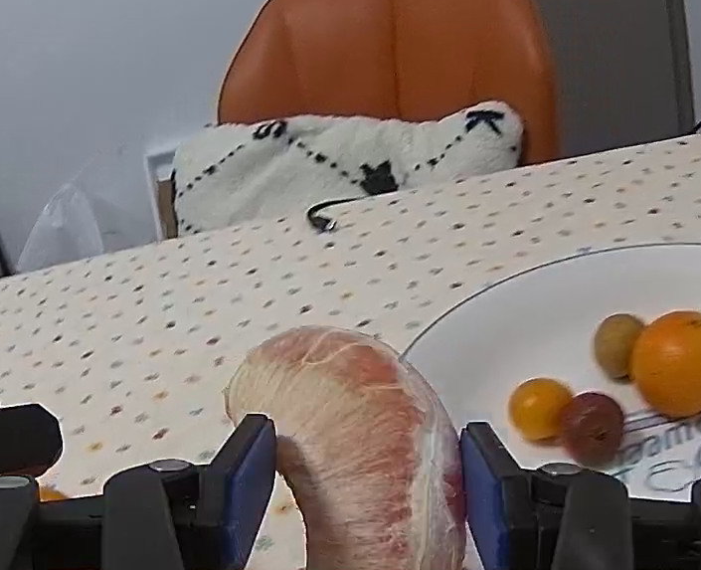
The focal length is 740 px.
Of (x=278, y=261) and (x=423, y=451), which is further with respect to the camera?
(x=278, y=261)

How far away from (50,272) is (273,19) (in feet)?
1.841

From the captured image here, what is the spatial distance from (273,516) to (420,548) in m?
0.175

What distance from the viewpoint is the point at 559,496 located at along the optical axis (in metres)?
0.097

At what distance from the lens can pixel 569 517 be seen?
0.276ft

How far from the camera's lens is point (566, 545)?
0.077 metres

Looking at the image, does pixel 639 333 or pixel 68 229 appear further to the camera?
pixel 68 229

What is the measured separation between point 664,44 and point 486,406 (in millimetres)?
1644

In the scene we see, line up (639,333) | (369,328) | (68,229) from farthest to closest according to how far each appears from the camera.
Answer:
1. (68,229)
2. (369,328)
3. (639,333)

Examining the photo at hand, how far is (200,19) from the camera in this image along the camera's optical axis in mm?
1645

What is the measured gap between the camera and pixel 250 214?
2.969 feet

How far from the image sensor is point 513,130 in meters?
0.811

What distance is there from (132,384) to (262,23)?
2.426 feet

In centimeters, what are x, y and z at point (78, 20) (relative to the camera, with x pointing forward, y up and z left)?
(164.0, 63.6, 66.7)

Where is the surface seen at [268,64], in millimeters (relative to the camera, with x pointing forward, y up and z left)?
(981, 301, 113)

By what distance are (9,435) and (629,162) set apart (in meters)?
0.461

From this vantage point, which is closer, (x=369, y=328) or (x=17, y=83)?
(x=369, y=328)

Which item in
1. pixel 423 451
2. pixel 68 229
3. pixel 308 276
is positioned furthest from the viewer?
pixel 68 229

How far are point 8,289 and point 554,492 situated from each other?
22.62 inches

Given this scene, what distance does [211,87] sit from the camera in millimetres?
1716

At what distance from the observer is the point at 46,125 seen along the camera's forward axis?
1.756 meters

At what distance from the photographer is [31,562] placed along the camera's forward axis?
0.079 metres

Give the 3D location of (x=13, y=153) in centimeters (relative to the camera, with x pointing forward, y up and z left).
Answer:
(178.8, 33.7, 88.7)
